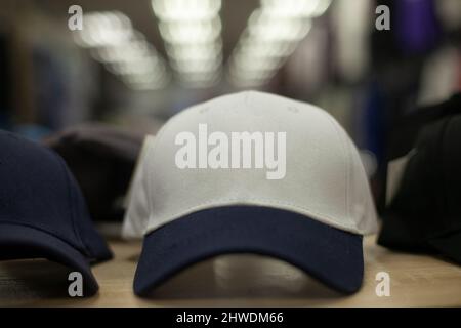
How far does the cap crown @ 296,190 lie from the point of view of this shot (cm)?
Roughly 59 cm.
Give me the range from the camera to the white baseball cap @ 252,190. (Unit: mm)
Roughly 583 mm.
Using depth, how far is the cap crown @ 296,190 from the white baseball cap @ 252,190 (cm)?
Roughly 3 cm.
